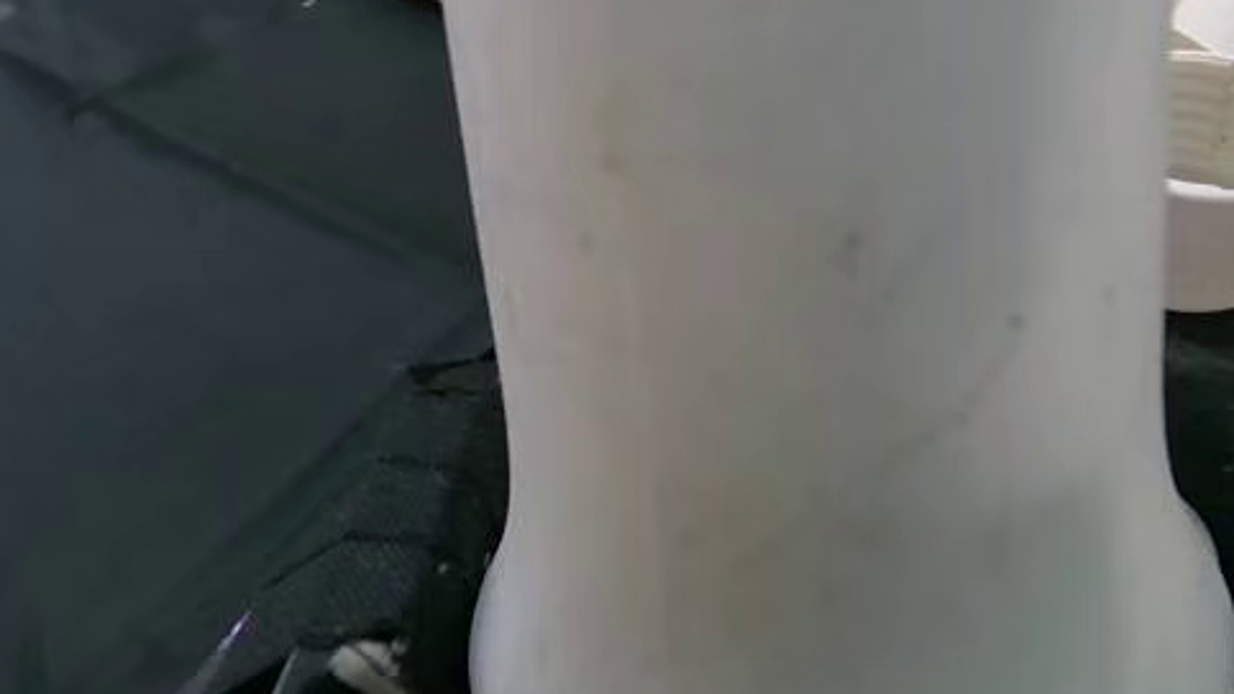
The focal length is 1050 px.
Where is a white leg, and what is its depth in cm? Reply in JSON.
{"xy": [858, 592], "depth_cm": 5.5}
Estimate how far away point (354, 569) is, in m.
0.063
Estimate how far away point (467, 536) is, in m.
0.068
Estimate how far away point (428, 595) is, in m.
0.062
